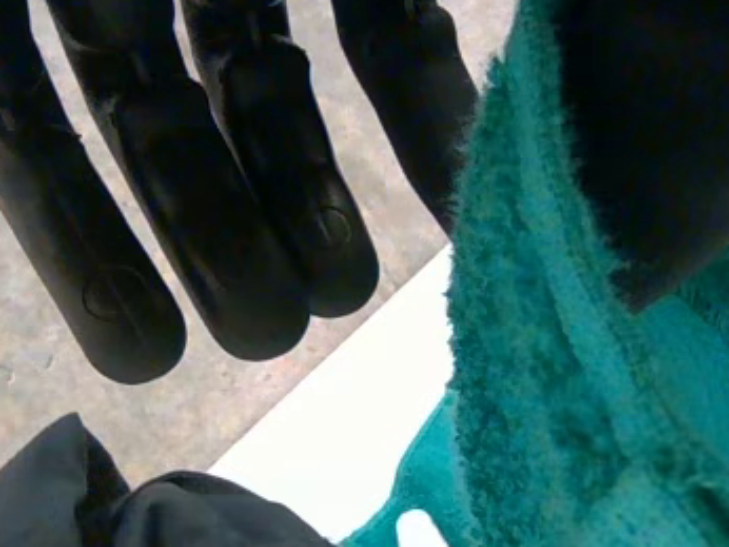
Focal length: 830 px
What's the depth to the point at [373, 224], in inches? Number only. 28.5
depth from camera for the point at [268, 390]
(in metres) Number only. 0.693
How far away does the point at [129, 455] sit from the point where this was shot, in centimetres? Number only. 65.3
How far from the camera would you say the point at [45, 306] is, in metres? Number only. 0.630
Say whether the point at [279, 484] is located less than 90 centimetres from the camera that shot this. yes
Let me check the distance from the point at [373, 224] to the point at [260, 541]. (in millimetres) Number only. 429
